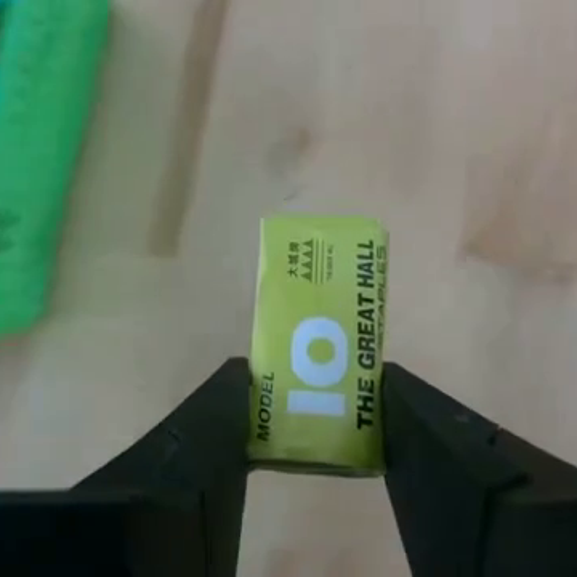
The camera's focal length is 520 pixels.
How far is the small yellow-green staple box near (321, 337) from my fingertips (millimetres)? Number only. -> 15
